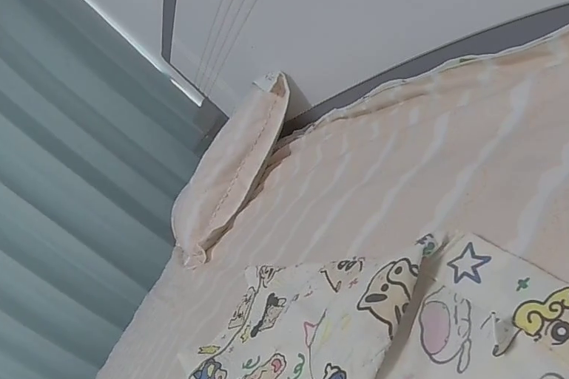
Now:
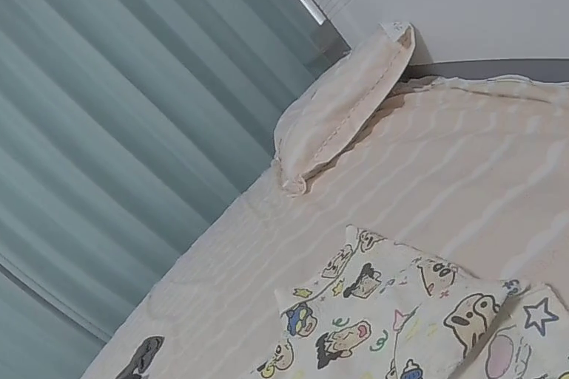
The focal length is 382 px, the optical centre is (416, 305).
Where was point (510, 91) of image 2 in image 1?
[386, 99]
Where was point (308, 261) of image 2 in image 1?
[215, 320]
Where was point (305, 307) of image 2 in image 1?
[212, 363]
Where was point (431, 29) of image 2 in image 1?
[302, 74]
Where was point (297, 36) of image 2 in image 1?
[179, 123]
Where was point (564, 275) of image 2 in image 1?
[484, 219]
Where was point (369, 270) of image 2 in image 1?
[273, 299]
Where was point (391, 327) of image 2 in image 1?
[304, 345]
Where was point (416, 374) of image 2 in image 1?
[338, 378]
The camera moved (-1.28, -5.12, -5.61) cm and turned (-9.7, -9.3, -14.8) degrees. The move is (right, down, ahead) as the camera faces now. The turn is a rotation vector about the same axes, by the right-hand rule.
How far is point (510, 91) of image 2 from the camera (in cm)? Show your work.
Same point in image 1: (386, 99)
Lens distortion: too large to triangulate
Depth by eye ≈ 46.6 cm
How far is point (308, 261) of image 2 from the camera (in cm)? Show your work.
Same point in image 1: (215, 320)
Lens distortion: too large to triangulate
Depth by eye ≈ 52.3 cm
